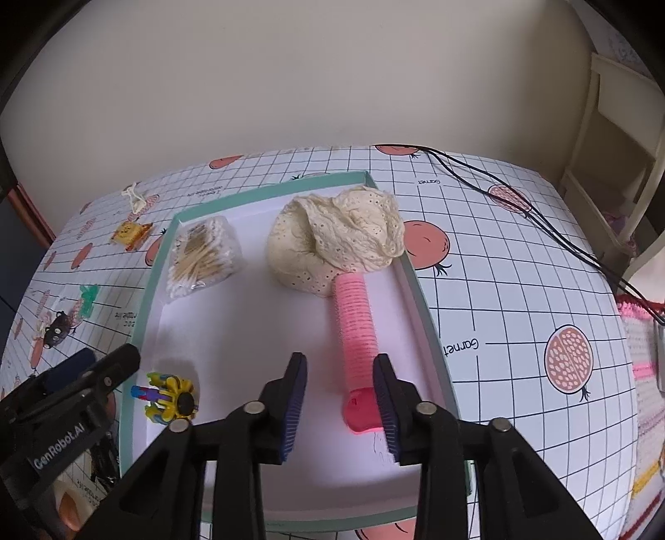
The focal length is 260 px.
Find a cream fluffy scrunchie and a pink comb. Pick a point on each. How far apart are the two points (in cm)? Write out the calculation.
Cream fluffy scrunchie: at (319, 239), depth ≈ 17.9 cm
Pink comb: at (361, 415), depth ≈ 12.8 cm
Difference in the image plane ≈ 10.8 cm
Depth difference = 17.9 − 12.8 = 5.1 cm
Distance = √(difference in the image plane² + depth difference²) = √(10.8² + 5.1²) = 11.9 cm
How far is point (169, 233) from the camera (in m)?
0.238
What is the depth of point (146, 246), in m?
0.277
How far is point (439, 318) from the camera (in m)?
0.185
